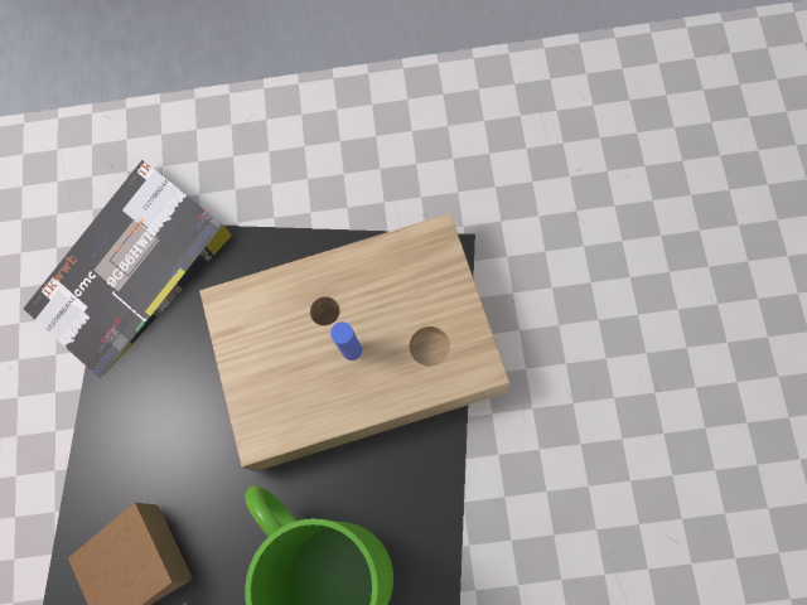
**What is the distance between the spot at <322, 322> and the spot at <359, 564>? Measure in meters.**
around 0.167 m

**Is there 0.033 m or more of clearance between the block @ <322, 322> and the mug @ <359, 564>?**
nope

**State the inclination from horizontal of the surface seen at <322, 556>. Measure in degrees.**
around 0°

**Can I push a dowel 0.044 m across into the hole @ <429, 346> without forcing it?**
nope

